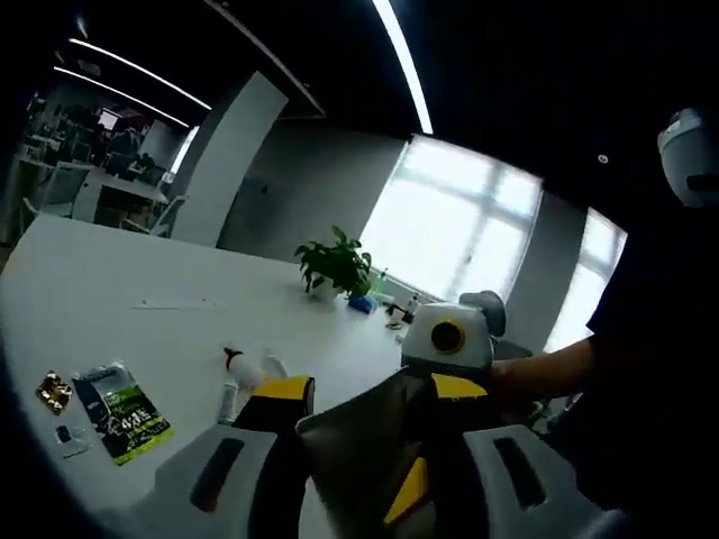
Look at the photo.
[request] please estimate depth for pixel 223,412
I need it in cm.
[reply] approx. 26 cm
[request] How far would I have to move to get from the red cap near 230,355 to the potted plant near 331,264 in a straight line, in cm?
[reply] approx. 73 cm
[request] Looking from the camera, how much further away is pixel 510,345 than pixel 170,299, in cm?
[reply] approx. 110 cm
[request] Distance of the potted plant near 331,264 from the lens, in cm?
[reply] approx. 108 cm
